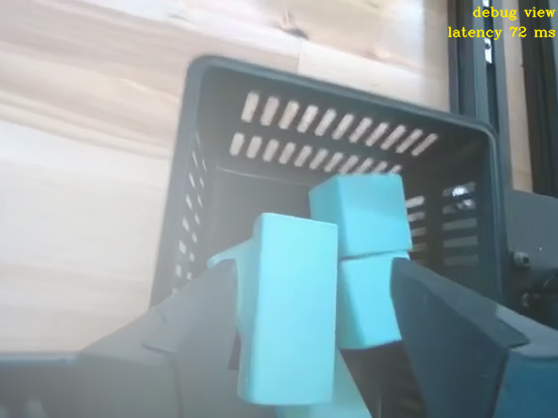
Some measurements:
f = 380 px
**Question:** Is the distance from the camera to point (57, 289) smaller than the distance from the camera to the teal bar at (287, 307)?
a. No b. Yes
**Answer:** a

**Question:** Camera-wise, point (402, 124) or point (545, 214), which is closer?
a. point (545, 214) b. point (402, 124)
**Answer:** b

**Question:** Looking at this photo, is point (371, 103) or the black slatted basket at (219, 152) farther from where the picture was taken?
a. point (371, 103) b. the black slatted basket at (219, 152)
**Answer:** b

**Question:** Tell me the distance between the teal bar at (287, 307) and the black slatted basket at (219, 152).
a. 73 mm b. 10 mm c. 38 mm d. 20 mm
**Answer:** a

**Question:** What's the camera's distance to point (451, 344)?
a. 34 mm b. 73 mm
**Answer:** b

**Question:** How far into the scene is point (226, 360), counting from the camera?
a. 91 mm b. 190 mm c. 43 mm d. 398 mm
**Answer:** a

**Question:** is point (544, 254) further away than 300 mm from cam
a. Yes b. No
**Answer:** b

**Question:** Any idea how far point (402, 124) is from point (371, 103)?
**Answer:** 18 mm.

